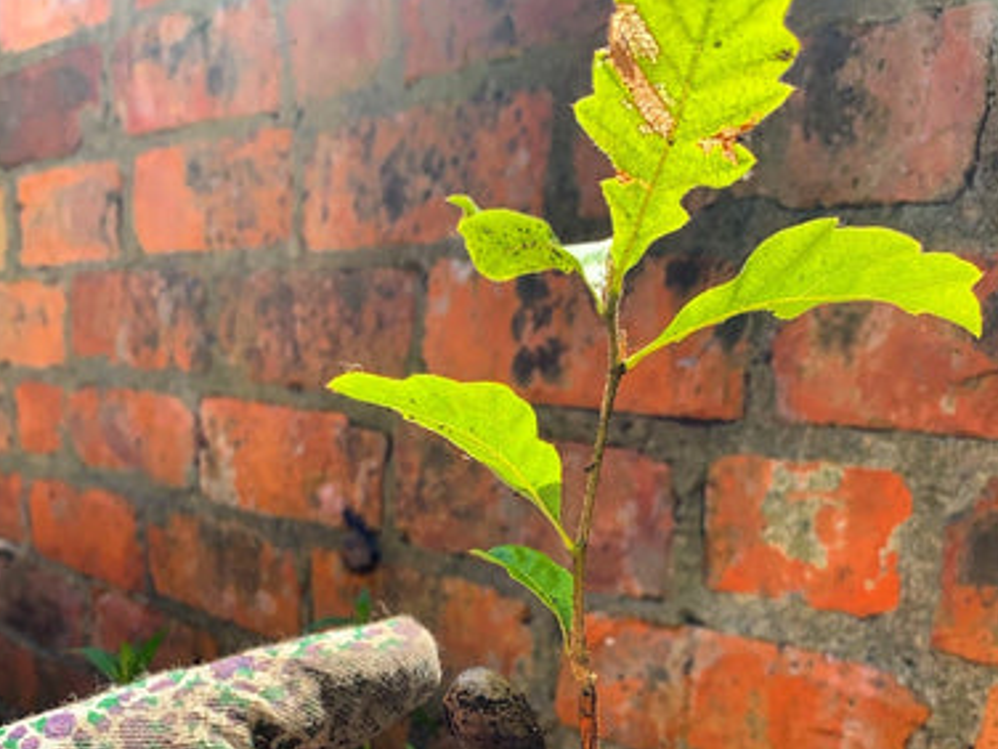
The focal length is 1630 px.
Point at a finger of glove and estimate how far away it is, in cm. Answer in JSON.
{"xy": [319, 686], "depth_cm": 41.9}
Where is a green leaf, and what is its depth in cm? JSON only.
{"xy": [834, 280], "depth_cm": 30.8}
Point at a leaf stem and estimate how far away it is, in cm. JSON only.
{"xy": [579, 585], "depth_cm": 33.4}
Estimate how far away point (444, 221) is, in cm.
50.0
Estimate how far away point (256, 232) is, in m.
0.569
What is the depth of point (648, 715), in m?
0.474
